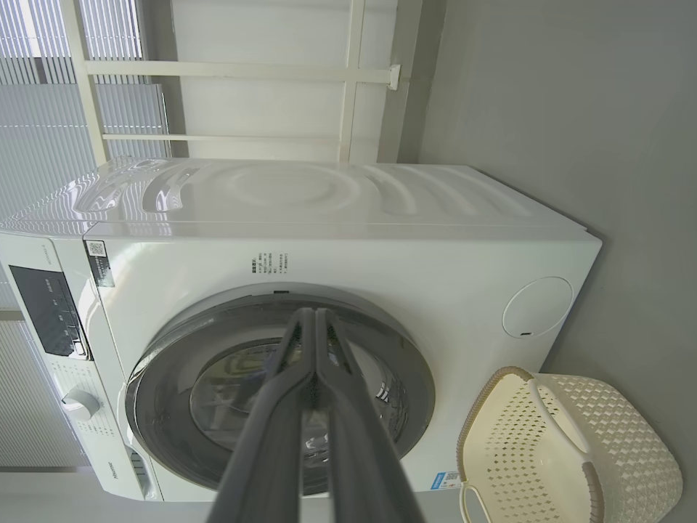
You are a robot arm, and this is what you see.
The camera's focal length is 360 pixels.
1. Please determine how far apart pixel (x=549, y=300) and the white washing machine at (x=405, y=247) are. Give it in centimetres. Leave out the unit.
24.1
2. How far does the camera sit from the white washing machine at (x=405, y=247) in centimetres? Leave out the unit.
46.1
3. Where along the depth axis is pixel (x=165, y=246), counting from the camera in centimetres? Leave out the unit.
40.3
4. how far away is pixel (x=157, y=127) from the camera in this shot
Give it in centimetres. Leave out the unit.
101.7
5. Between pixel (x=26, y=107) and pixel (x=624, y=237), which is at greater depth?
pixel (x=26, y=107)
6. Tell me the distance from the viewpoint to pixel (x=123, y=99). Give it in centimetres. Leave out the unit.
96.6
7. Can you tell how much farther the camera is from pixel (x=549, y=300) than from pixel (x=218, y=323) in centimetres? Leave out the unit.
11.6
